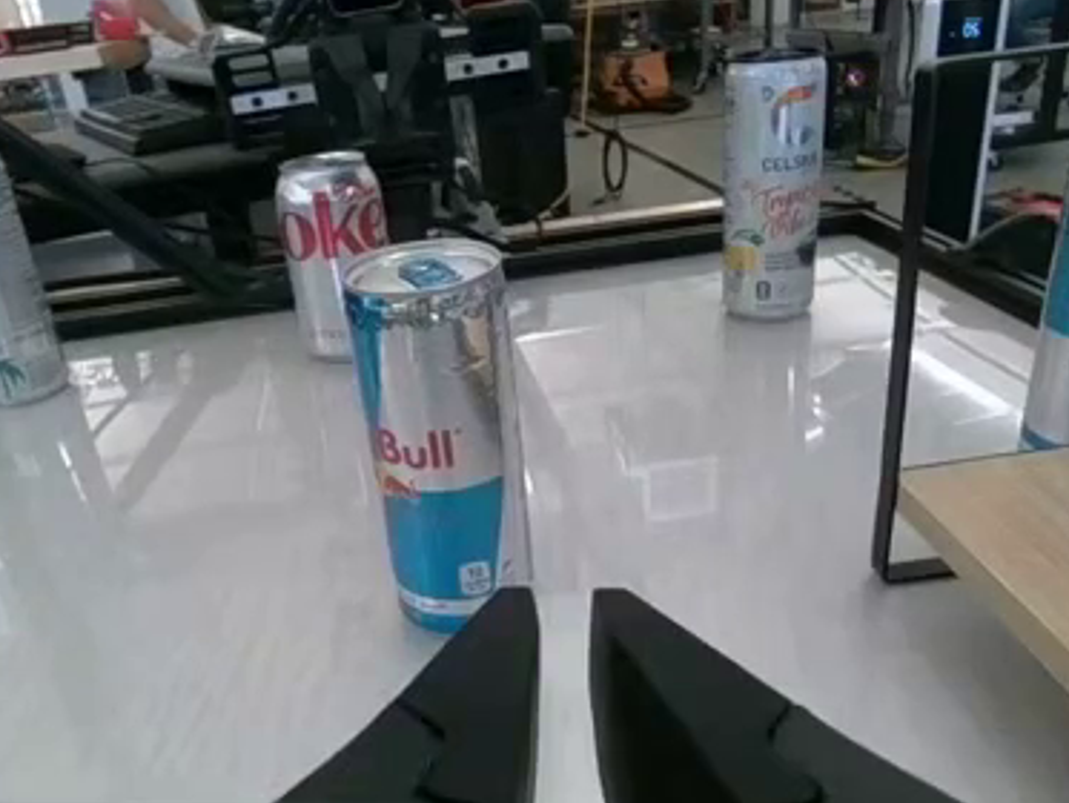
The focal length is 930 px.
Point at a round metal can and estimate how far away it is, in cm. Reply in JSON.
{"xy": [775, 78], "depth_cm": 54.3}
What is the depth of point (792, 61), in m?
0.539
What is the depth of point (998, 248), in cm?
63.3
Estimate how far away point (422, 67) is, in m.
0.539
